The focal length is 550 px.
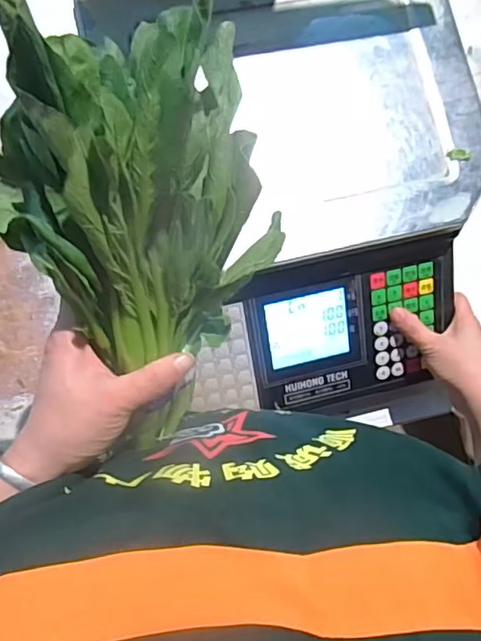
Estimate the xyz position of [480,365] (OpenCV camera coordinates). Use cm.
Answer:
(22.4, 4.3, 51.8)

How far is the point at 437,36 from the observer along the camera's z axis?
535mm

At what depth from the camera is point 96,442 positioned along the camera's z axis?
1.095 ft

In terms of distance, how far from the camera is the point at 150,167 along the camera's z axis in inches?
11.16

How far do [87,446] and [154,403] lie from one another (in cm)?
5.3

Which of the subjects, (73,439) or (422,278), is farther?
(422,278)

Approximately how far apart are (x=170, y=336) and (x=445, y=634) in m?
0.217

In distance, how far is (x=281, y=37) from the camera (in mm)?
516

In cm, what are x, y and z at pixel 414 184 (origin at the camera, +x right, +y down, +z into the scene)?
(16.0, -12.4, 51.9)

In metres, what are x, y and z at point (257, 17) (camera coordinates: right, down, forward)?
(0.015, -0.275, 0.519)

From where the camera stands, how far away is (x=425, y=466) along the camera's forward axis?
0.987ft

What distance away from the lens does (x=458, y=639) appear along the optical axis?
208 millimetres

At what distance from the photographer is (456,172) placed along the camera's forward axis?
1.689 feet

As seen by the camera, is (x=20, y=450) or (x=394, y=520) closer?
(x=394, y=520)

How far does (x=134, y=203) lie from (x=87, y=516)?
6.31 inches

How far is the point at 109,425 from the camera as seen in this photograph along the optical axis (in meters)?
0.335

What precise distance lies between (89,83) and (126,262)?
0.093m

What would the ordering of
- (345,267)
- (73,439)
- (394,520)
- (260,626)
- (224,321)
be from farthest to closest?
(345,267) → (224,321) → (73,439) → (394,520) → (260,626)

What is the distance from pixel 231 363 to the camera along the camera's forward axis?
53.9 cm

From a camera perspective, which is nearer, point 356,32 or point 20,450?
point 20,450

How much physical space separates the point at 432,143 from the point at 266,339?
0.235m

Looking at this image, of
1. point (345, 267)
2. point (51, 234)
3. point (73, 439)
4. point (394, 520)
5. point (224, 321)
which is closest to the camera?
point (394, 520)

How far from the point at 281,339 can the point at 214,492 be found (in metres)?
0.279
